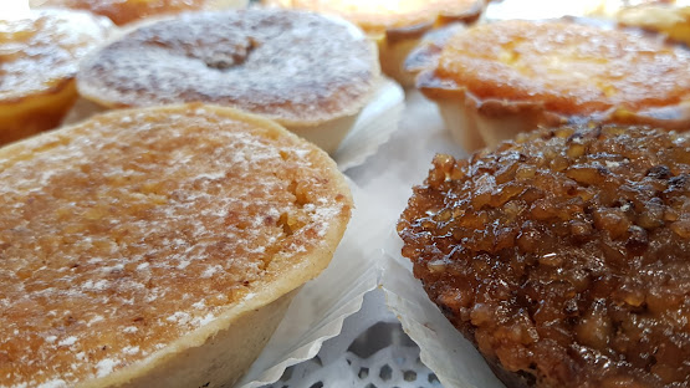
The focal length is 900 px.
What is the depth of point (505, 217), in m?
0.155
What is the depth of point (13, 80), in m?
0.220
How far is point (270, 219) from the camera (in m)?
0.165
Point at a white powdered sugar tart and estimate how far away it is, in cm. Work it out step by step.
Pixel: (244, 67)
Edge pixels: (82, 62), (378, 75)
Span in the image = sqrt((378 - 82)^2 + (75 - 62)^2) = 296 px
Real span ≈ 7.3 cm
Depth = focal length * real span / span in the image = 900 * 7.3 / 296 = 22.2 cm
